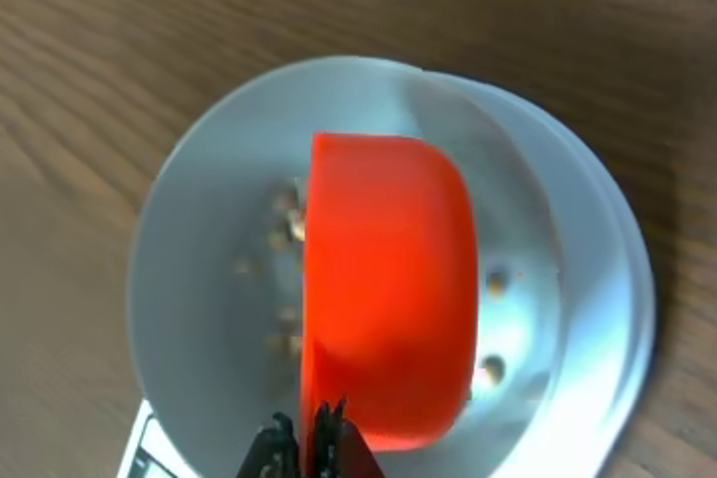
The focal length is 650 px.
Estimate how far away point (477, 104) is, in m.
0.142
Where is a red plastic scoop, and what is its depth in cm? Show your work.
Position in the image: (389, 232)
Edges: (386, 449), (394, 136)
Span in the image = sqrt((394 - 386)^2 + (449 - 136)^2) = 313 px
True span ≈ 5.7 cm
Depth = focal length * true span / span in the image = 650 * 5.7 / 313 = 11.8 cm
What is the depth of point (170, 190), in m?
0.191
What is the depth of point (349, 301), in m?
0.106
